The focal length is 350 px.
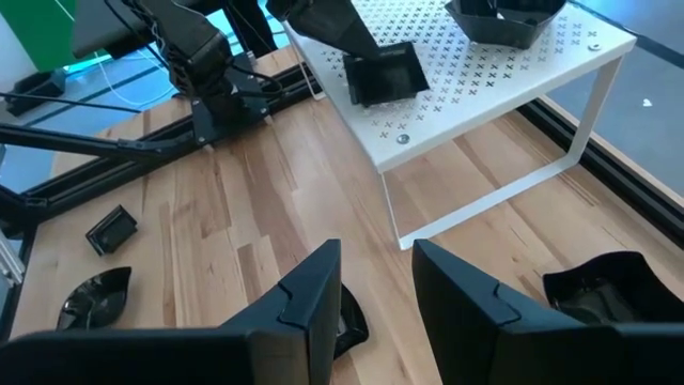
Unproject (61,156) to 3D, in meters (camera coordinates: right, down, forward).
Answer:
(-0.534, -0.068, 0.636)

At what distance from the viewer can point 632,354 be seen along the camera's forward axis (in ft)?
0.116

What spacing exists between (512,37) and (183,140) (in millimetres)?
485

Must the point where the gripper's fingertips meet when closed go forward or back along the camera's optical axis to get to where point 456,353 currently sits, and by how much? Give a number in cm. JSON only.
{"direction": "back", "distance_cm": 3.6}

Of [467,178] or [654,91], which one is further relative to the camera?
[654,91]

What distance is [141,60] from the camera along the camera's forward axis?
106.06 inches

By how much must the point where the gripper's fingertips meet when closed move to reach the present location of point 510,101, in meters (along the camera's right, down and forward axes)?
(0.115, -0.090, 0.157)

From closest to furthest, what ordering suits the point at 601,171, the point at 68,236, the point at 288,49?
the point at 601,171, the point at 68,236, the point at 288,49

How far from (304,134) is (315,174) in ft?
0.284

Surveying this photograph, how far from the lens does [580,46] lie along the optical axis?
0.277 m

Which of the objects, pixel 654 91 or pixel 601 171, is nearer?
pixel 601 171

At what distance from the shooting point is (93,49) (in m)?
0.777

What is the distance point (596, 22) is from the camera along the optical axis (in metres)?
0.286

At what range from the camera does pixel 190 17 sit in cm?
44.5

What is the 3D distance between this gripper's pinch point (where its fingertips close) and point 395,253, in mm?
280

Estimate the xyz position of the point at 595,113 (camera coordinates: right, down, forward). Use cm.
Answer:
(24.1, -7.7, 33.3)

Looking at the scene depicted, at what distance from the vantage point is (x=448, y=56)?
31.1 cm

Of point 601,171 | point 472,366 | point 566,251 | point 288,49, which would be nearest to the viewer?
point 472,366

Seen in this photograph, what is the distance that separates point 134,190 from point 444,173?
0.476m

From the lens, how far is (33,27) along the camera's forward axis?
2.555 m

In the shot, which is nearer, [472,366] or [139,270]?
[472,366]

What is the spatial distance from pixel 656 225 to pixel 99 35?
1.048 m

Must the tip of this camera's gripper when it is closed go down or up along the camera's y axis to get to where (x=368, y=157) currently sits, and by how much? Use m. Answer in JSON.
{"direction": "up", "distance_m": 0.046}

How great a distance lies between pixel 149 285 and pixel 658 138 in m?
1.726

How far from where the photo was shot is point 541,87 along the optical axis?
0.268 m

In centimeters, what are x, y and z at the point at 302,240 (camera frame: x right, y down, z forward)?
(-5.5, 5.7, 42.0)

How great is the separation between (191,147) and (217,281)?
253mm
